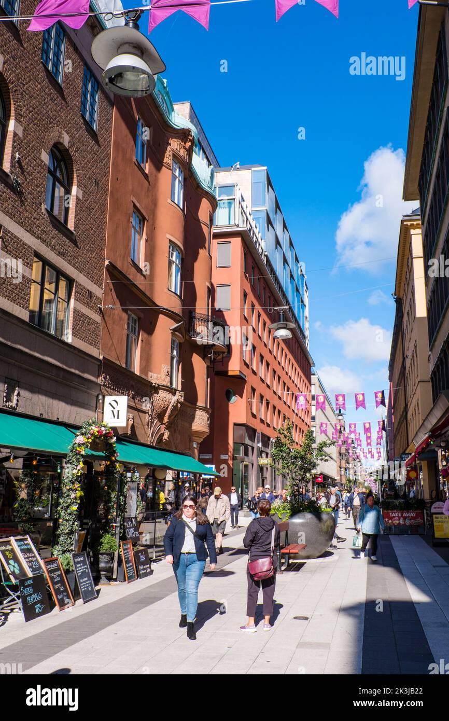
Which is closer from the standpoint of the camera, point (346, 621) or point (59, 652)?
point (59, 652)

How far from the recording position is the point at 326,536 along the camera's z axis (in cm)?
1627

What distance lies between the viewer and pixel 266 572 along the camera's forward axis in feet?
26.9

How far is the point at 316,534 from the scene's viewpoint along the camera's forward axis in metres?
16.0

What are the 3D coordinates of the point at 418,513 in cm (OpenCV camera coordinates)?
(771, 608, 2334)

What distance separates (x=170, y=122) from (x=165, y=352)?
35.6 feet

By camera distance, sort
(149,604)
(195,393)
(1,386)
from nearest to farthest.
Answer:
(149,604)
(1,386)
(195,393)

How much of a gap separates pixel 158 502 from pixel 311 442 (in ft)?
27.6

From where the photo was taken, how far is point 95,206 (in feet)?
65.2

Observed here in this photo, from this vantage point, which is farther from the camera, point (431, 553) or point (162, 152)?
point (162, 152)

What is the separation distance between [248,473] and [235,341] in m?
9.72

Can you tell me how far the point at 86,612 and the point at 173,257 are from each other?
2005 centimetres

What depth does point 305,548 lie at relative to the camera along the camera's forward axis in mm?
15602

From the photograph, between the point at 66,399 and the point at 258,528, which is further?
the point at 66,399

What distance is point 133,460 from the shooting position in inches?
600

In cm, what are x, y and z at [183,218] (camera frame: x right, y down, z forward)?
(-194, -677, 2800)

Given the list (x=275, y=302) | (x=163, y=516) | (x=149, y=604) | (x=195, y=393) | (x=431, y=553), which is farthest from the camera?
(x=275, y=302)

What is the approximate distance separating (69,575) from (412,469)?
29.2m

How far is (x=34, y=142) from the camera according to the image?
15.8m

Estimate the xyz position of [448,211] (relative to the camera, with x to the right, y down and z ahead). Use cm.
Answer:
(852, -567, 2230)

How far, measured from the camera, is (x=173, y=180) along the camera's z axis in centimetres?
2780

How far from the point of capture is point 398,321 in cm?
5834

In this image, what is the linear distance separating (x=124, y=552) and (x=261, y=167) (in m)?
50.0
